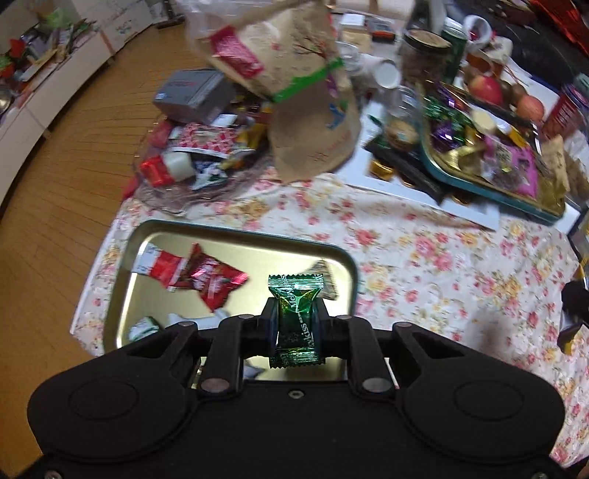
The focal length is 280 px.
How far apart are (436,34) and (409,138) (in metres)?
0.240

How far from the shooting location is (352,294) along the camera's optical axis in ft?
0.960

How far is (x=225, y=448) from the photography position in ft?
0.134

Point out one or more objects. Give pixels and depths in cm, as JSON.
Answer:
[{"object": "floral cloth", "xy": [442, 258], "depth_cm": 30.4}]

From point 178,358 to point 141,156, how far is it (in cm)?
41.2

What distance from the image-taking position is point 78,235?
715 millimetres

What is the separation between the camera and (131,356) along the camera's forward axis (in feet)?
0.210

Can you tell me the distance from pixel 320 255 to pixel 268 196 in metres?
0.096

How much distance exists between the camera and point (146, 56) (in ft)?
3.917

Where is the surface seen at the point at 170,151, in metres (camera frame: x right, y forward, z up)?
(-0.175, 0.338, 0.122)

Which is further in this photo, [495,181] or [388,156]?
[388,156]

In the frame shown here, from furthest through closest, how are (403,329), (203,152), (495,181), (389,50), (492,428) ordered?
(389,50) → (203,152) → (495,181) → (403,329) → (492,428)

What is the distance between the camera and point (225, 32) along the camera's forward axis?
0.726 ft

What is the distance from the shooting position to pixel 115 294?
0.293 m

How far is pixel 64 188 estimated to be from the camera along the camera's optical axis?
81.8 cm

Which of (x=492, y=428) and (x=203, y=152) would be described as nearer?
(x=492, y=428)

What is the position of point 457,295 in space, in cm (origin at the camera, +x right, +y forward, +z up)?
(19.1, 28.5, -6.6)

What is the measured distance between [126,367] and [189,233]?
29.3 centimetres
